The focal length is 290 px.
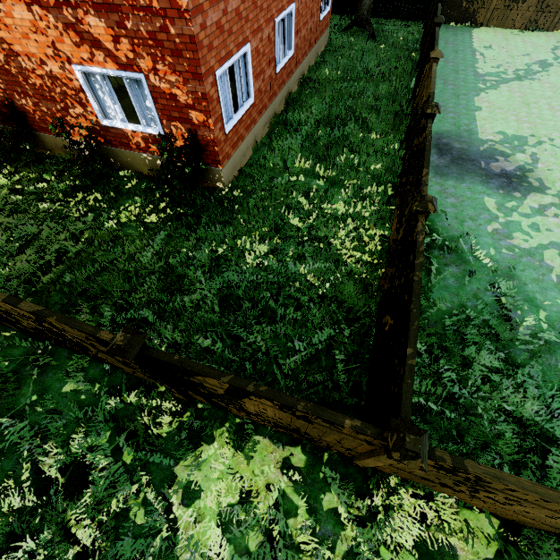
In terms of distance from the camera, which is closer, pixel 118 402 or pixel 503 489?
pixel 503 489

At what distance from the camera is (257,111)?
8.97m

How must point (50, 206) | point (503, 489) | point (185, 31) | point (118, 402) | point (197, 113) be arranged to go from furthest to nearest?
point (50, 206) → point (197, 113) → point (185, 31) → point (118, 402) → point (503, 489)

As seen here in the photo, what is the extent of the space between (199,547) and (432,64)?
37.7 ft

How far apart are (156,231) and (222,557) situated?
6669mm

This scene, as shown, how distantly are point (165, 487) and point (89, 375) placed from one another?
257 cm

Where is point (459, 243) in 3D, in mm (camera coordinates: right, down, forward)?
(4479, -914, 7187)

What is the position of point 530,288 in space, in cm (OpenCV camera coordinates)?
(556, 18, 642)

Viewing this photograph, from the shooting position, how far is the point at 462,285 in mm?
6475

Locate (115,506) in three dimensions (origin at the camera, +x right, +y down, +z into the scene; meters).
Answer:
(-2.34, 3.23, 4.10)

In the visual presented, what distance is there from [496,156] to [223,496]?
1170 cm

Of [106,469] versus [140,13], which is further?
[140,13]

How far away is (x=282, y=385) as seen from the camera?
205 inches

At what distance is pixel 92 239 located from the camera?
738 centimetres

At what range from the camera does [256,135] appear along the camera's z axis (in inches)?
371

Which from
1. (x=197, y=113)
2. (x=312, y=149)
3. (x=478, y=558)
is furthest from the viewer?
(x=312, y=149)

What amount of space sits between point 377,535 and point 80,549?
419 cm

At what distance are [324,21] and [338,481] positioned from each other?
1793cm

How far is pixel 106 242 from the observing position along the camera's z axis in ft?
23.6

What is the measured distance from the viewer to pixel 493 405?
192 inches

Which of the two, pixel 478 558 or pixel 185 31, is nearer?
pixel 478 558

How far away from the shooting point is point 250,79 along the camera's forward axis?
7964 mm

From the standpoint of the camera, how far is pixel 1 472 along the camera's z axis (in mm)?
4631
